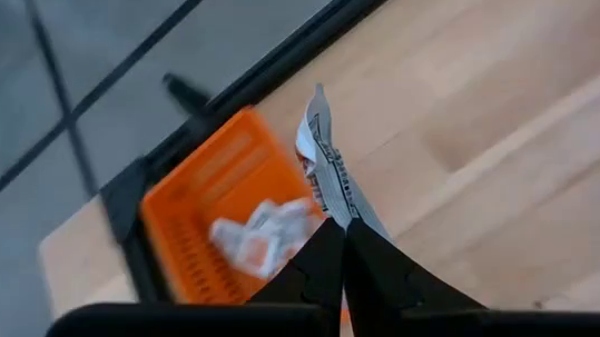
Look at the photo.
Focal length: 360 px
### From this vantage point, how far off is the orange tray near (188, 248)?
Approx. 27 cm.

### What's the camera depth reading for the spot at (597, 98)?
Approx. 22 cm.

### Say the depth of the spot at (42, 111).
Approx. 180 cm.

